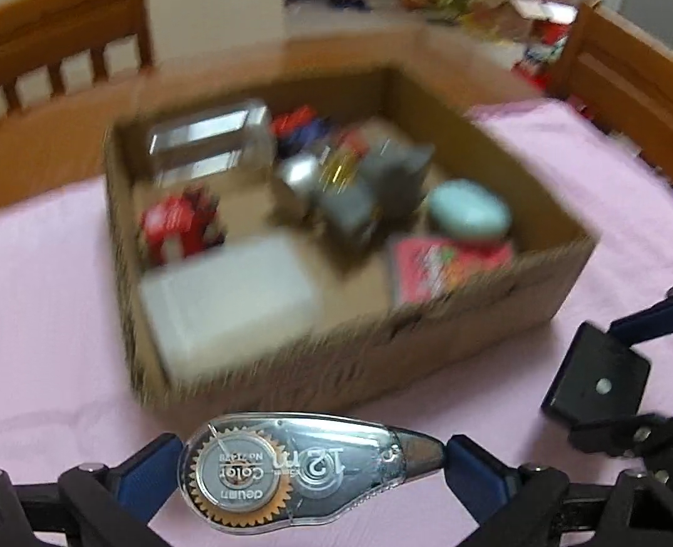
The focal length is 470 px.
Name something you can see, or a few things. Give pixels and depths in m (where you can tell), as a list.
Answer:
- cardboard box (352,357): 0.202 m
- clear correction-tape dispenser (302,476)

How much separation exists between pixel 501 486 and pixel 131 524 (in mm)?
87

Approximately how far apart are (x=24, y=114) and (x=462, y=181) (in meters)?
0.53

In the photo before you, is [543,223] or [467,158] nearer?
[543,223]

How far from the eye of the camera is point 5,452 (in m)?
0.21

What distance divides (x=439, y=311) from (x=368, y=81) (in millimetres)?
262

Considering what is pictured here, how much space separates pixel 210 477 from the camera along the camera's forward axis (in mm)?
125

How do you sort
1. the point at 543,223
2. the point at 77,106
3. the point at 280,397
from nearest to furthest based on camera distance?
the point at 280,397
the point at 543,223
the point at 77,106

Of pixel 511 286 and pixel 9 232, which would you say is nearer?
pixel 511 286

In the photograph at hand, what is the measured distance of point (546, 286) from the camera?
0.24 m

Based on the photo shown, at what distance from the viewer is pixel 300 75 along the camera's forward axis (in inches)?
14.13

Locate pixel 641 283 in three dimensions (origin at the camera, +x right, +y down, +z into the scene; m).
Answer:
(0.247, 0.000, 0.320)

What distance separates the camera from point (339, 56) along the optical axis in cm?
56.0

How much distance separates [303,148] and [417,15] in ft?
10.73

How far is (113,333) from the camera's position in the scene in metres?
0.27

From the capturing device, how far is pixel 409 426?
241 millimetres

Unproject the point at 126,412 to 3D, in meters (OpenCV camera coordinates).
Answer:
(-0.119, 0.076, 0.236)

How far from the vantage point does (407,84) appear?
37.6 centimetres
